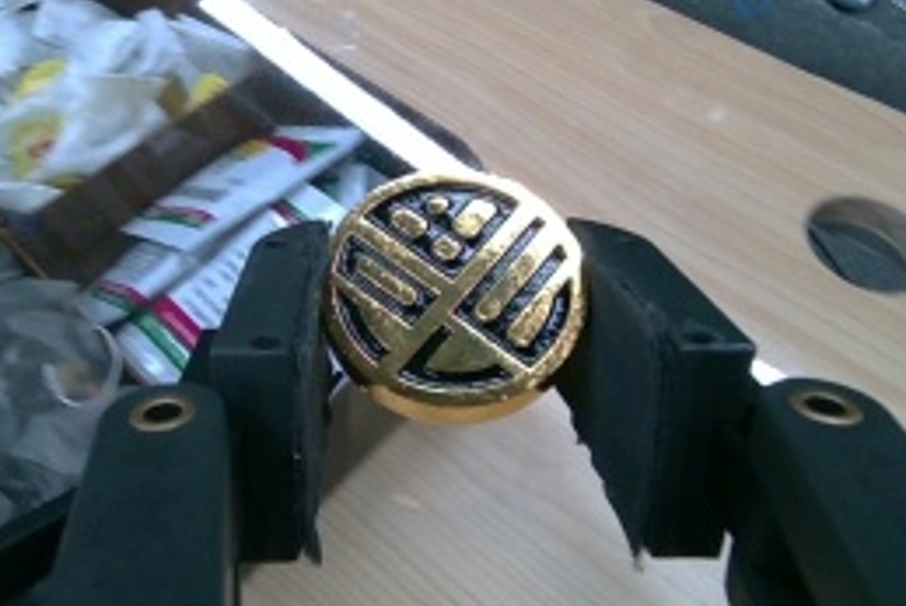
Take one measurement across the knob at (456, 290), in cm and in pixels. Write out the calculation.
Real span ≈ 3.1 cm
Opposite edges: (456, 173), (456, 418)
Apparent span = 418 − 173 = 245 px
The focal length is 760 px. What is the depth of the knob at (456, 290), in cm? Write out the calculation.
Depth = focal length × real span ÷ apparent span = 760 × 3.1 ÷ 245 = 9.6 cm
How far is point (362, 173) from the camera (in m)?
0.272
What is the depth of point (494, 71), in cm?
37.5
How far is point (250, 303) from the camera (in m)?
0.082
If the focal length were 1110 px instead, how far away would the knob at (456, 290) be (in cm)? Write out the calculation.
Depth = focal length × real span ÷ apparent span = 1110 × 3.1 ÷ 245 = 14.0 cm
